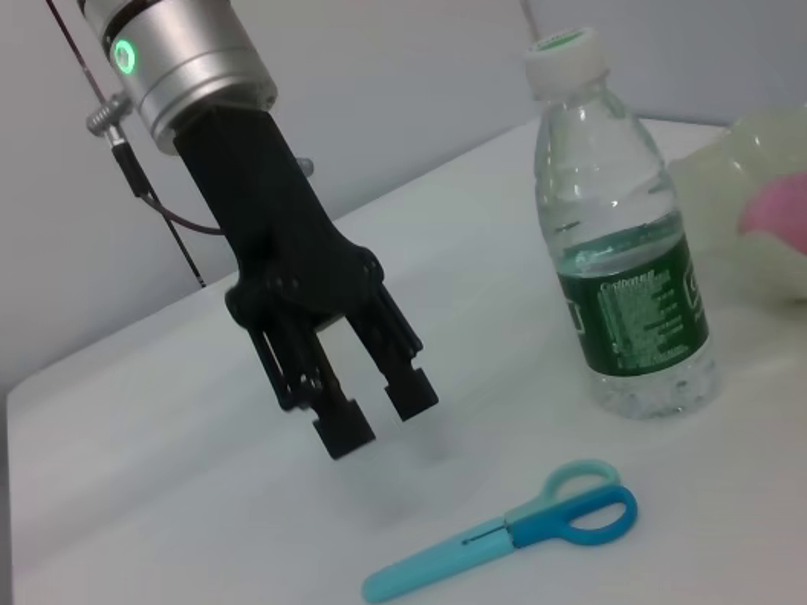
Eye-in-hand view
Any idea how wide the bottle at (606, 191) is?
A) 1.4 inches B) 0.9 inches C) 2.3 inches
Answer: C
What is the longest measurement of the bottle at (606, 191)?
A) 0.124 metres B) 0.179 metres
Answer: B
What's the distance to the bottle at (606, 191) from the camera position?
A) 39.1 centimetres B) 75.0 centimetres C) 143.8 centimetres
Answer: A
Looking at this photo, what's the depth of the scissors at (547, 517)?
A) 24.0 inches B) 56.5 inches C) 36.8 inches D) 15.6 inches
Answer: D
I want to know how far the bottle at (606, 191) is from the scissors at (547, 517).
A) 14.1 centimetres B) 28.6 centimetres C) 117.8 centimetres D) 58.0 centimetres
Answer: A
